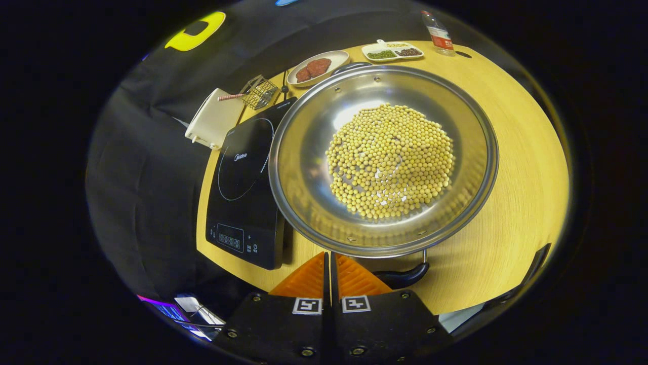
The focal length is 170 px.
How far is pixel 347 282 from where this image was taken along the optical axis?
0.295 feet

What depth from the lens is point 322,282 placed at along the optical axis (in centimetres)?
9.1

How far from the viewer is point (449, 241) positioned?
0.140 metres

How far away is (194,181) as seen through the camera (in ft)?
2.242

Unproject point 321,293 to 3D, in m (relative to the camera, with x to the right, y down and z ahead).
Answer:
(-0.002, 0.073, 0.077)

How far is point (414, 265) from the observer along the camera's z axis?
0.499 ft

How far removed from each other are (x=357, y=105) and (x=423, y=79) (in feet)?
0.381

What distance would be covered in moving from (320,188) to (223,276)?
95.8cm

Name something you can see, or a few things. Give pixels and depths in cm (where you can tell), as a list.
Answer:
- wide steel pot [303,152]: 22.6 cm
- white toaster [214,118]: 37.2 cm
- small wire basket [258,92]
- black induction cooktop [248,178]: 26.2 cm
- bottle [438,32]

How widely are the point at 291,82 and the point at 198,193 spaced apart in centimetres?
79.8

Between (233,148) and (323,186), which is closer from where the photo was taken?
(323,186)

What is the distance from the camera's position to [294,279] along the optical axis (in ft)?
0.305

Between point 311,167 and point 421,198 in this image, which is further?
point 311,167

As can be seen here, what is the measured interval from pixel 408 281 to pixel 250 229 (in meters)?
0.232

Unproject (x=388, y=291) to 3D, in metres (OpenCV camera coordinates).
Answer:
(0.038, 0.072, 0.073)

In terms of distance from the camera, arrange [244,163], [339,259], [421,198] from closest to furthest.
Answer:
[339,259] → [421,198] → [244,163]

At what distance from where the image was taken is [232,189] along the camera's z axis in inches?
10.99

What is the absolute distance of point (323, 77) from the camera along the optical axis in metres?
0.296
